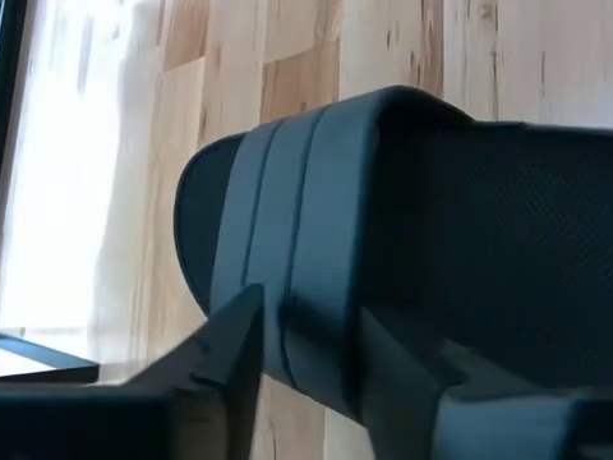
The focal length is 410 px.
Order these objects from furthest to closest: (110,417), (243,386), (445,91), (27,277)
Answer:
(27,277) > (445,91) > (243,386) > (110,417)

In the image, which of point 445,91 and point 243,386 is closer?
point 243,386

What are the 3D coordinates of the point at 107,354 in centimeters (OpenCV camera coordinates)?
(-12.1, 7.6, 24.2)

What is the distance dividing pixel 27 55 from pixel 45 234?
20.1cm

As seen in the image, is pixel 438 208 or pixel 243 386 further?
pixel 438 208

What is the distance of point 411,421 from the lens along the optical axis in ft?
0.22

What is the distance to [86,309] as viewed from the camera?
0.859 feet

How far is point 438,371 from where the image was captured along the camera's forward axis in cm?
6.4

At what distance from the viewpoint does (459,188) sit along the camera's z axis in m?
0.11

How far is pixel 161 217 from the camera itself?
234 mm

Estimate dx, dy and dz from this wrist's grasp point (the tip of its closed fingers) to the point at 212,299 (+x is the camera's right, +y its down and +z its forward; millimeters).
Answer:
(-29, 1, 10)

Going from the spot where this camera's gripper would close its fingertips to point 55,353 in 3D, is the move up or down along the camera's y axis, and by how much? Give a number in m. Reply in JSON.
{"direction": "down", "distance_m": 0.066}

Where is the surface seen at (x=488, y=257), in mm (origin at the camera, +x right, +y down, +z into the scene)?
(43, 7, 102)

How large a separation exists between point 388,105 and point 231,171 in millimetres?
48

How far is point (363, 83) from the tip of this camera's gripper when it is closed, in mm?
107

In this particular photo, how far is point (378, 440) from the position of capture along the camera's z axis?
0.271 feet

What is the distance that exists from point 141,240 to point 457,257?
0.635ft

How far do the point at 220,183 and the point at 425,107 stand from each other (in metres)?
0.07

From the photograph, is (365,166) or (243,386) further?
(365,166)

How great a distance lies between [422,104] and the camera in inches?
4.33

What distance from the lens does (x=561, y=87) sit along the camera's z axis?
137 millimetres

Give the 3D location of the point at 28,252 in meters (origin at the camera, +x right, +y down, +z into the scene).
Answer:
(-0.227, 0.018, 0.318)

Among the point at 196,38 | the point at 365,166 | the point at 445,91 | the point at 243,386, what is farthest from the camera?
the point at 196,38

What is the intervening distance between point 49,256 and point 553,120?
323mm

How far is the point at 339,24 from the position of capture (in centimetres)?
18.7

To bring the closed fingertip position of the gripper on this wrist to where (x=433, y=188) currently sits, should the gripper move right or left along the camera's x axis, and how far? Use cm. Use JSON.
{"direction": "right", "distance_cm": 3.1}

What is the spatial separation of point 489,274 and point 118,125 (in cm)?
25.7
